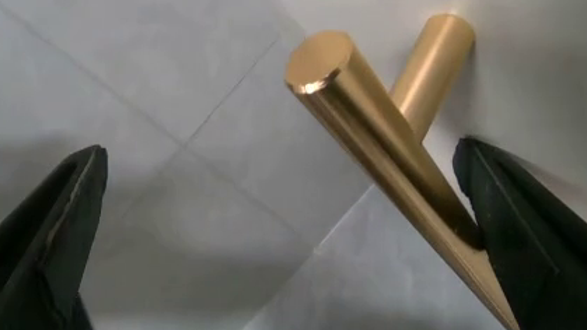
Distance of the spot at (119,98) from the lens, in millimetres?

roughly 567 mm

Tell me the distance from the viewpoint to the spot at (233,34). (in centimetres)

roughly 59.4 cm

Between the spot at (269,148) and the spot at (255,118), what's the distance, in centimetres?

roughly 6.4 cm

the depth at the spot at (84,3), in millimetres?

roughly 493 mm

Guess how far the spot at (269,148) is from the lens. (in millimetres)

roughly 722 mm

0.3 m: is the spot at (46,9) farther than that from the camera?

yes

